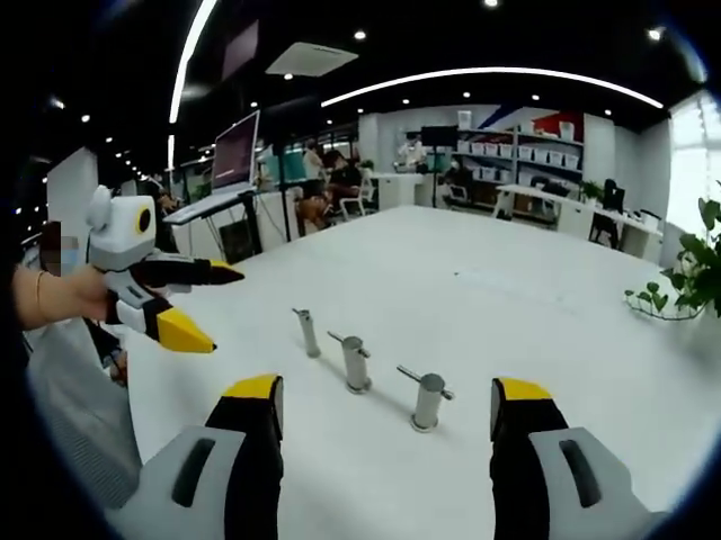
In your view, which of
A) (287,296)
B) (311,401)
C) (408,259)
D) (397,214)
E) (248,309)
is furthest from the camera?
(397,214)

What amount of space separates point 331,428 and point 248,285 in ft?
1.191

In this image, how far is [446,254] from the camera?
1.812 feet

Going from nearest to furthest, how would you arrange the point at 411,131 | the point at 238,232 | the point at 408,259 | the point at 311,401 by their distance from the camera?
the point at 311,401 → the point at 408,259 → the point at 238,232 → the point at 411,131

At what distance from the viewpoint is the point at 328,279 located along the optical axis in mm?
459

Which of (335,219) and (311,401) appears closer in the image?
(311,401)

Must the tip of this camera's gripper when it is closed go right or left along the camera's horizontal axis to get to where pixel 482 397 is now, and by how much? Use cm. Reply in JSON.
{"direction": "right", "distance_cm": 10.6}

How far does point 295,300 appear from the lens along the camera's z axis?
0.392 metres

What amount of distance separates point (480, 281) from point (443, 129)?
3839 millimetres

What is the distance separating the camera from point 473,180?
14.315 ft

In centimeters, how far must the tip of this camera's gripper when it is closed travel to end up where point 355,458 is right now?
10.2

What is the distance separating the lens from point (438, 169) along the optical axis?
3.715 meters

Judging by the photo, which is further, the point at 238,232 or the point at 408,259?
the point at 238,232

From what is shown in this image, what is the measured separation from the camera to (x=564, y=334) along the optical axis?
0.267 meters

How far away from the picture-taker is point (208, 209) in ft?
1.572

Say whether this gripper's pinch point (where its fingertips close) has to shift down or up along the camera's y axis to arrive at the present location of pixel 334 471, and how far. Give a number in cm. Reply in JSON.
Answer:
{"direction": "down", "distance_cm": 10.1}

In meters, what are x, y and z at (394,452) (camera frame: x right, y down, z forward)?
(0.016, 0.152, 0.162)

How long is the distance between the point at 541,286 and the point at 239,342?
1.774ft

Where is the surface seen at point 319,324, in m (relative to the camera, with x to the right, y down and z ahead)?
(-0.081, 0.072, 0.333)

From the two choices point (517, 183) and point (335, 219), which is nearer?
point (335, 219)

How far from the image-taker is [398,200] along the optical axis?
3379mm

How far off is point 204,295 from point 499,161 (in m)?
5.297

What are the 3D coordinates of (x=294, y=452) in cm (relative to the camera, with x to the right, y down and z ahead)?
(-7.2, 15.7, 15.9)

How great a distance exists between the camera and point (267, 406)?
0.100 m

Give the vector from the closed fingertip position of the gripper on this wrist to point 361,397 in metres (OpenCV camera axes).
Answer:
(-0.019, 0.063, 0.094)

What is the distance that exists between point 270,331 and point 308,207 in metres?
2.125

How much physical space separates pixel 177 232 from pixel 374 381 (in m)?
2.011
